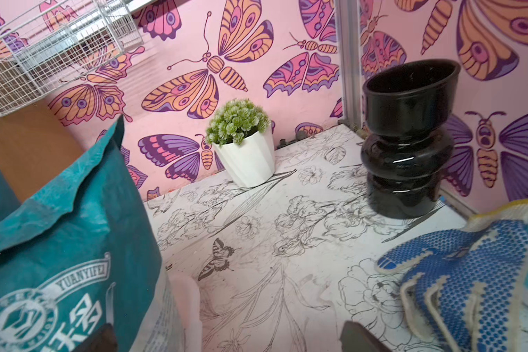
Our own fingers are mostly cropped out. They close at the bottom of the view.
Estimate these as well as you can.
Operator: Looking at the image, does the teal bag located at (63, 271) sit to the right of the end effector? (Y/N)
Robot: N
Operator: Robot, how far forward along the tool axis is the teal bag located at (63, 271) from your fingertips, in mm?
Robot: Measured along the approach axis, the fingertips are short of the teal bag located at (63, 271) by 20 mm.
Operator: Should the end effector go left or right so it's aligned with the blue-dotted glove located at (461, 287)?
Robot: To bring the tool in line with the blue-dotted glove located at (461, 287), nudge it right.
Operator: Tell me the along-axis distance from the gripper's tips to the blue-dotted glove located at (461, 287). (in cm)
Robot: Measured along the approach axis, the fingertips are short of the blue-dotted glove located at (461, 287) by 10.4 cm.
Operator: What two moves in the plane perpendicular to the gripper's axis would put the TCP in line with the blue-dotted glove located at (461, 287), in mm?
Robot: The sideways and vertical offset from the gripper's axis to the blue-dotted glove located at (461, 287) is 218 mm to the right and 76 mm down.
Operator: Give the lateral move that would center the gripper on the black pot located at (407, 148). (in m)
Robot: With respect to the gripper tips, the lateral displacement of the black pot located at (407, 148) is 0.226 m to the right.
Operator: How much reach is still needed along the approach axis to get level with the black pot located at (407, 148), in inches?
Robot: Measured along the approach axis, the fingertips are short of the black pot located at (407, 148) by 9.3 in.
